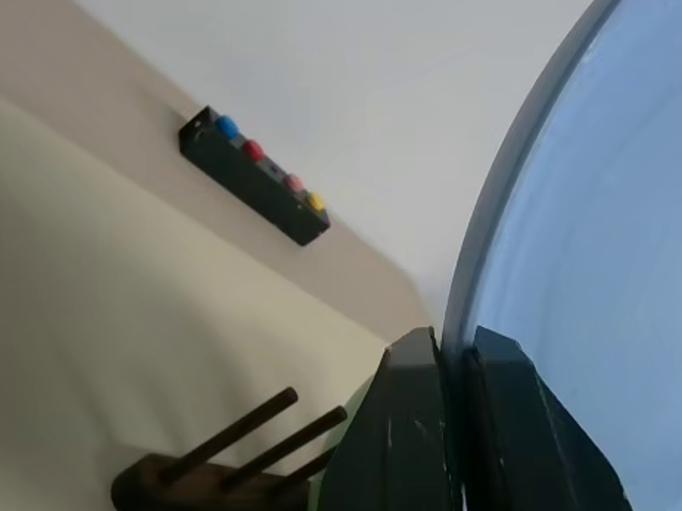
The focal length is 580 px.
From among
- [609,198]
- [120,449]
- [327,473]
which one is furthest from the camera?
[120,449]

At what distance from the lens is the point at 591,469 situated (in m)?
0.063

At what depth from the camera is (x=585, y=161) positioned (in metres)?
0.115

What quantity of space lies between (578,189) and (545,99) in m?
0.037

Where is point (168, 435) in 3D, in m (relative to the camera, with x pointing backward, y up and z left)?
(-0.287, -0.089, 0.084)

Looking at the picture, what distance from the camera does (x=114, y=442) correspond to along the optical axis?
258 millimetres

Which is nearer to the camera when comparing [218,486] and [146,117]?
[218,486]

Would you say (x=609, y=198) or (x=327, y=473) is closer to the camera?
(x=327, y=473)

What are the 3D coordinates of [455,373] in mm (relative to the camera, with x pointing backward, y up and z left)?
(-80, -17, -16)

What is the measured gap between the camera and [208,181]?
54.5 cm

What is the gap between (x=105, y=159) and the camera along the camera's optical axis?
413 mm

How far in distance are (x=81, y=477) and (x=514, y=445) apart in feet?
0.724

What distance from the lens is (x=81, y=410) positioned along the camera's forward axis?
0.257 meters

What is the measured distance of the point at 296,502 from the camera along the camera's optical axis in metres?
0.307

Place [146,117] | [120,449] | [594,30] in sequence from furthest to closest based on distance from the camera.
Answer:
[146,117] → [120,449] → [594,30]

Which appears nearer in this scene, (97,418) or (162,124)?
(97,418)

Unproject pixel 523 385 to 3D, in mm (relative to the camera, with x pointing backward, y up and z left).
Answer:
(-73, -17, -24)

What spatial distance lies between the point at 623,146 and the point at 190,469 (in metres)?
0.217

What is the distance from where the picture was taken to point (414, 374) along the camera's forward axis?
0.076m

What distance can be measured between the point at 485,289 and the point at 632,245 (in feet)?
0.223

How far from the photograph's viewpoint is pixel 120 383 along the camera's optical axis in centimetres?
28.5

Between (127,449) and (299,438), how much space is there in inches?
3.09

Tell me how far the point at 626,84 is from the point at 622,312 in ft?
0.179
